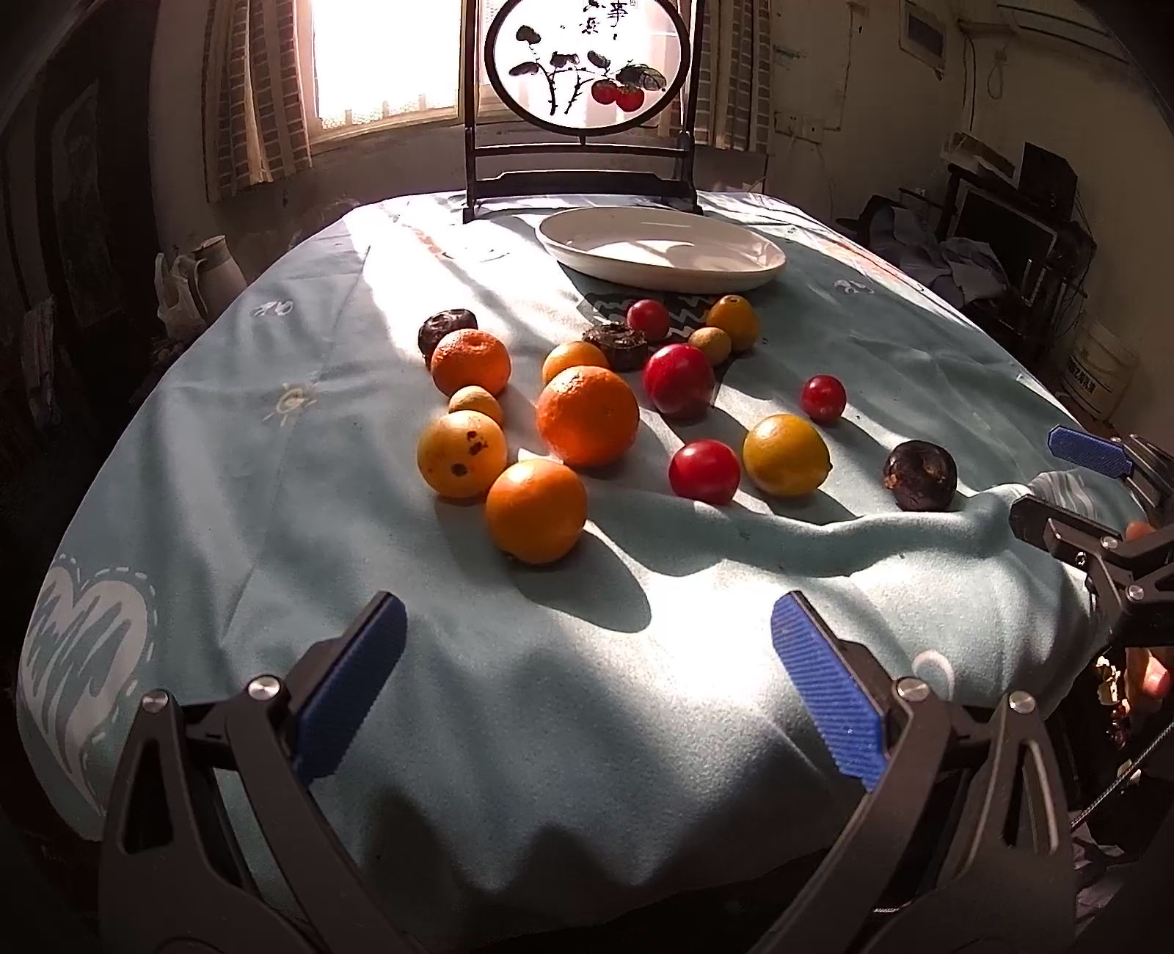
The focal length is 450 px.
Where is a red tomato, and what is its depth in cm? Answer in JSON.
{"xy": [703, 472], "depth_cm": 18.4}
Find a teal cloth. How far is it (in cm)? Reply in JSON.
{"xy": [243, 470], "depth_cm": 19.9}
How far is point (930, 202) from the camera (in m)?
1.049
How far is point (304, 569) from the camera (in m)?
0.160
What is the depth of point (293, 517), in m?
0.180
